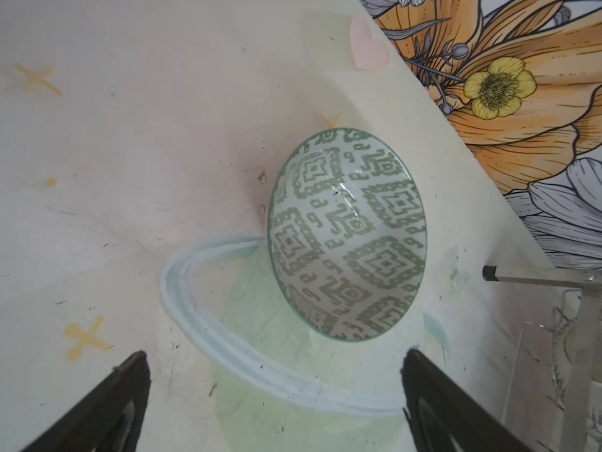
point (x=509, y=426) camera depth (inches) ... 12.8
Distance (point (x=557, y=140), point (x=142, y=418)) (inches) ... 16.0
lens-to-point (x=335, y=439) distance (inches) ... 8.5
